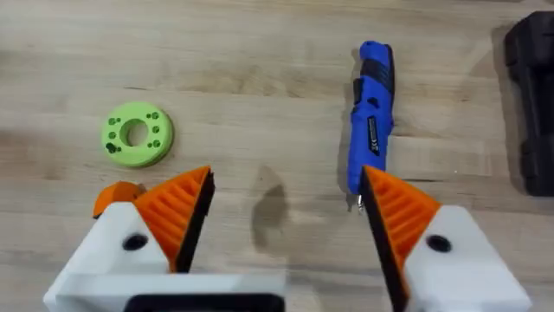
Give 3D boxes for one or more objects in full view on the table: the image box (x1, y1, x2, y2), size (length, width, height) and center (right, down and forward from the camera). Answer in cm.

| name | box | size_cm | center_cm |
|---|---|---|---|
| green plastic ring | [101, 101, 173, 167] | [9.0, 8.4, 2.7] | [-18.4, -2.8, 42.3] |

